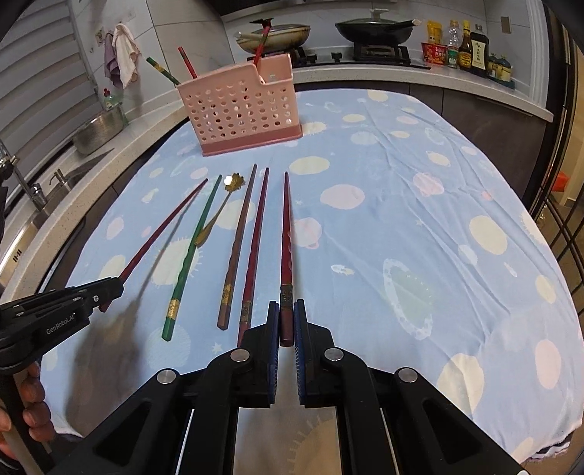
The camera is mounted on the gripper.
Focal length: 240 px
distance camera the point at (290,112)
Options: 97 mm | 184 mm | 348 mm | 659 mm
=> 348 mm
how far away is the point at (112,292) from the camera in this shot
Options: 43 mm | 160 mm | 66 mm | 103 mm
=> 160 mm
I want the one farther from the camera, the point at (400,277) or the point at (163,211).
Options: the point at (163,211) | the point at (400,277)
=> the point at (163,211)
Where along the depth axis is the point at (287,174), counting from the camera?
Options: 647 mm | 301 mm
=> 301 mm
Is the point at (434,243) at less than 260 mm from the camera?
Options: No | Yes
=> Yes
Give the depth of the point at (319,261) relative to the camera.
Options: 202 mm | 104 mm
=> 202 mm
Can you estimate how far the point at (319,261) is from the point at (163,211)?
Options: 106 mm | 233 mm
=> 233 mm
